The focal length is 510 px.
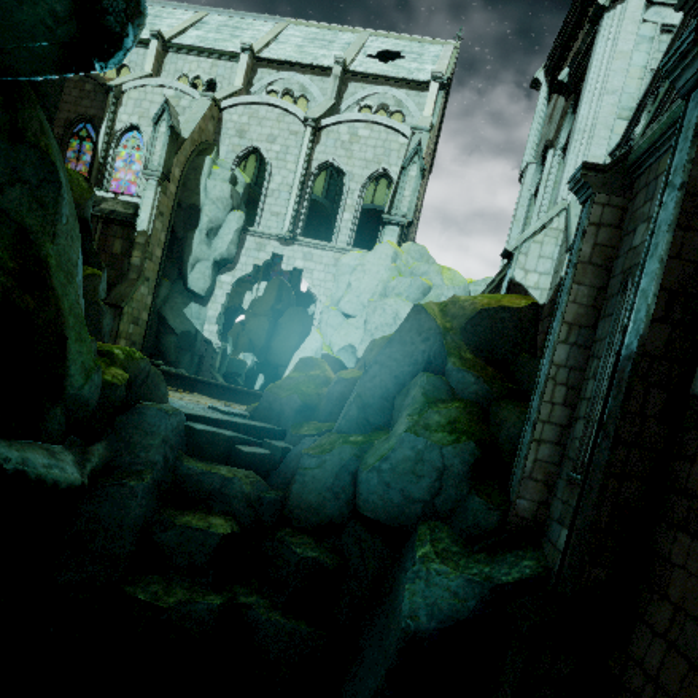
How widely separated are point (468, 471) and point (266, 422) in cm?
646

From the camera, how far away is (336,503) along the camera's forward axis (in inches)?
393

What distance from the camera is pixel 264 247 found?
29.0m

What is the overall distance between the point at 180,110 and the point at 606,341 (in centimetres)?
2927

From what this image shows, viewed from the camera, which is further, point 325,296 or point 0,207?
point 325,296

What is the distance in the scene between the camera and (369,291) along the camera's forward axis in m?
22.4

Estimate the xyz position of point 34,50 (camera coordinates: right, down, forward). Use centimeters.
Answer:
(-443, -412, 742)

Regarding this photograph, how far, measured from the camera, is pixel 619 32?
1430 centimetres

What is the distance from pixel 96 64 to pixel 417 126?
22.1 m

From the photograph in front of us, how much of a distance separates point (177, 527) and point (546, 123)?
20673 mm

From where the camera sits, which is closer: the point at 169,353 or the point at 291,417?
the point at 291,417

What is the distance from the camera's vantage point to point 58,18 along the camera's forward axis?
23.1 feet

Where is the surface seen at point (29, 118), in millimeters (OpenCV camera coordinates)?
(-5420, -3825, 8800)

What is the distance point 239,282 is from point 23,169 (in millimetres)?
37549

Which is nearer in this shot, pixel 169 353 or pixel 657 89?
pixel 657 89

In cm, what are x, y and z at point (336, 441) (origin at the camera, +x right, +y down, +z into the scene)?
(-30, 202, 1073)

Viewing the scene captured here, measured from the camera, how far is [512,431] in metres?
9.56

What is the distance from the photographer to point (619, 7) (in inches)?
571

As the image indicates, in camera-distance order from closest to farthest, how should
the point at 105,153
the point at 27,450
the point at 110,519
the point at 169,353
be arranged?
1. the point at 27,450
2. the point at 110,519
3. the point at 169,353
4. the point at 105,153

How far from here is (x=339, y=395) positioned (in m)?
12.9

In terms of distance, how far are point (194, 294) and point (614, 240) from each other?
77.9 feet

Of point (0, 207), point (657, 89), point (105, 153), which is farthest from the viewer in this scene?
point (105, 153)

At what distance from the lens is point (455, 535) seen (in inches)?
347
